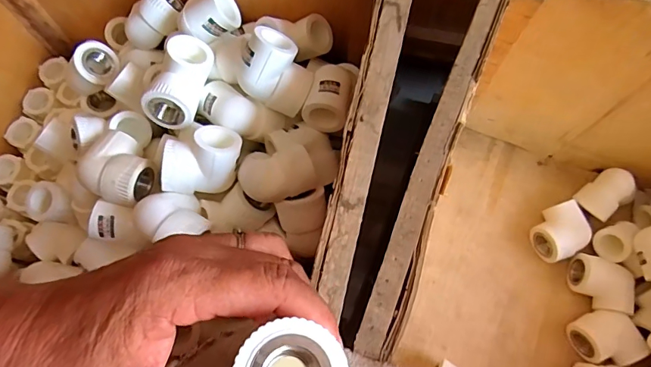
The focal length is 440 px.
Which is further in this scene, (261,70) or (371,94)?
(261,70)

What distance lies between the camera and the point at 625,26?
1.074ft

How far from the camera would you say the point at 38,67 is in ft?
1.703

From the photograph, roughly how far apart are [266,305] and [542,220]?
16.77 inches

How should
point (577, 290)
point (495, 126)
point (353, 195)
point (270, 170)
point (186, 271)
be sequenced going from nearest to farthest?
1. point (186, 271)
2. point (353, 195)
3. point (270, 170)
4. point (577, 290)
5. point (495, 126)

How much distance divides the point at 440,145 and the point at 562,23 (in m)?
0.173

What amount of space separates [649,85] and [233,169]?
35.6 centimetres

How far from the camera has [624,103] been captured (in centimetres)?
40.2

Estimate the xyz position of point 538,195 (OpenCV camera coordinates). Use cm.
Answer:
(24.7, 1.4, 50.9)

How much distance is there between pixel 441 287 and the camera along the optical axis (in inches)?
18.78

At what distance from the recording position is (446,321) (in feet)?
1.519

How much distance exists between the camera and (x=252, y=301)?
0.161 m

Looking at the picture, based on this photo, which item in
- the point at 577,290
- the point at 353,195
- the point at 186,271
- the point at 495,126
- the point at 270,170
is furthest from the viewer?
the point at 495,126

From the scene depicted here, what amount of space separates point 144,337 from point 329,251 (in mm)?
115

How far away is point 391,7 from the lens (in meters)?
0.302

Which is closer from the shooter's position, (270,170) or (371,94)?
(371,94)

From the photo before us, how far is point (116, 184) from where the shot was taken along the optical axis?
33.3 centimetres

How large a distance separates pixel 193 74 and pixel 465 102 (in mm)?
206

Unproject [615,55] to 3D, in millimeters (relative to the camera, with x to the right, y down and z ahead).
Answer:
(235, -103, 356)

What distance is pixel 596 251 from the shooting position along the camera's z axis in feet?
1.558

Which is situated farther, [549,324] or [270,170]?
[549,324]

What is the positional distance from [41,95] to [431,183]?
0.483 metres

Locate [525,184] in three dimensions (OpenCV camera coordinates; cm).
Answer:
(23.5, 0.1, 51.4)
